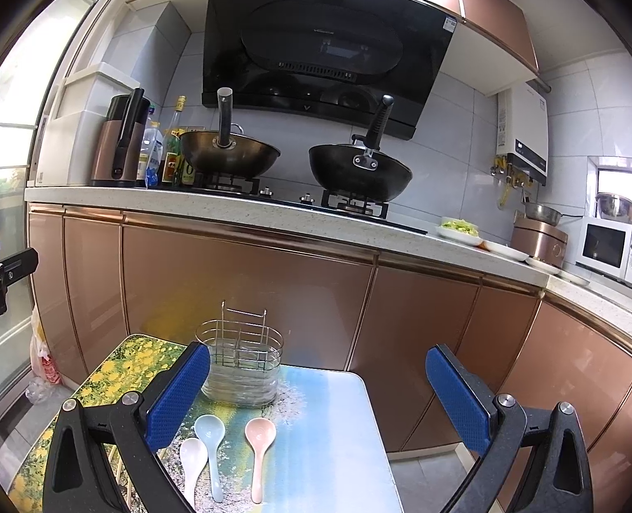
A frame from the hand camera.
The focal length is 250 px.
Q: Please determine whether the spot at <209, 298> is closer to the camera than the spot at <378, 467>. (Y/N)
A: N
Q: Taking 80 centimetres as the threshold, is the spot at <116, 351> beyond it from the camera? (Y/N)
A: N
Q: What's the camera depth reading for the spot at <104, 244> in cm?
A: 45.6
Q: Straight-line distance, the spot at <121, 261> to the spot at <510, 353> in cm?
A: 114.0
